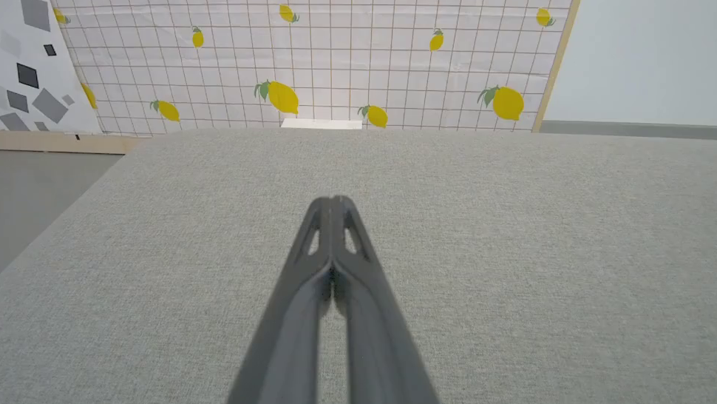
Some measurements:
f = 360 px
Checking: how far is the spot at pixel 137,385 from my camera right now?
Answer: 0.214 m, roughly.
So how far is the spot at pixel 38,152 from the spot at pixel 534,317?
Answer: Straight line: 1.432 m.
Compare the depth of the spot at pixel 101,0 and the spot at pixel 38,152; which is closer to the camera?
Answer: Closer: the spot at pixel 101,0
